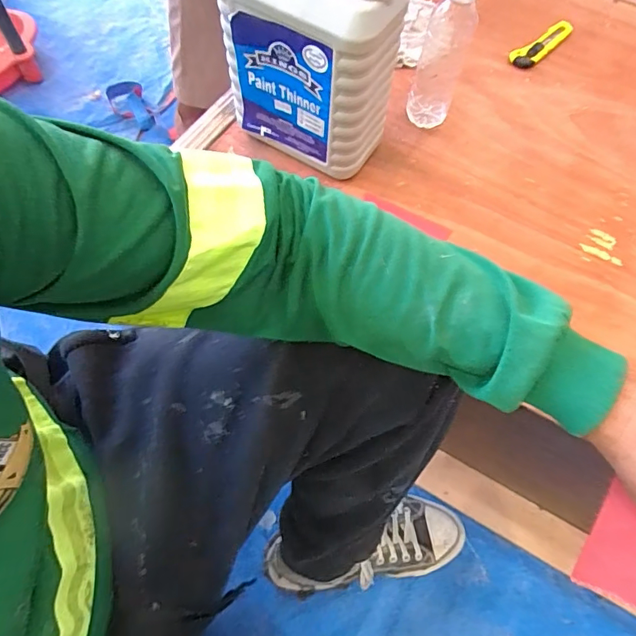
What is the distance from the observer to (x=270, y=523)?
729mm

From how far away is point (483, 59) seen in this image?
62.4cm

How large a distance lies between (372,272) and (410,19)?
1.807ft

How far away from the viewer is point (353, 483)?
0.463m

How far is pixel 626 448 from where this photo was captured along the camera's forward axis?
252mm

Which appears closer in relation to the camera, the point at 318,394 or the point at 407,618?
the point at 318,394

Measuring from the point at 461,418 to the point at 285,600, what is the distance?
14.03 inches

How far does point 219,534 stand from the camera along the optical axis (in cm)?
37.9

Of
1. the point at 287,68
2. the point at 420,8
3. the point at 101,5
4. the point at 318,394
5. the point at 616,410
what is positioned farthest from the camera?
the point at 101,5

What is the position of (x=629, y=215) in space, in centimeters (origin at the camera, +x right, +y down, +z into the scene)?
(39.4, -13.2, 54.8)

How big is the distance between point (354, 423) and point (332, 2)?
35.2 centimetres

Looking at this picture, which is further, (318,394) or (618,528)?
(318,394)

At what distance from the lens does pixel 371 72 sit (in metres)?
0.426

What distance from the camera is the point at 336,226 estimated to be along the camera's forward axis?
301 mm

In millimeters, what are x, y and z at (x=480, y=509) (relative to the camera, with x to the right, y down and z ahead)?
(254, 290, 720)

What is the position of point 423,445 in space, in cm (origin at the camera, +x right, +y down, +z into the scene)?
(9.9, 11.4, 42.6)

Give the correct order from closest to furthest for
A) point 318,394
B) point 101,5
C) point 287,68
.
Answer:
point 318,394 → point 287,68 → point 101,5

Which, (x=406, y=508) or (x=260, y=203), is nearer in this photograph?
(x=260, y=203)

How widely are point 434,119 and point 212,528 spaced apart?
0.535 meters

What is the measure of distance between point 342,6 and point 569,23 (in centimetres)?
51.9

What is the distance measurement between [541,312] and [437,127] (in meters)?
0.409

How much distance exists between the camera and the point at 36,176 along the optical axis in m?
0.212

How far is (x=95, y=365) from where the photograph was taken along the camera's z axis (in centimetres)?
43.9
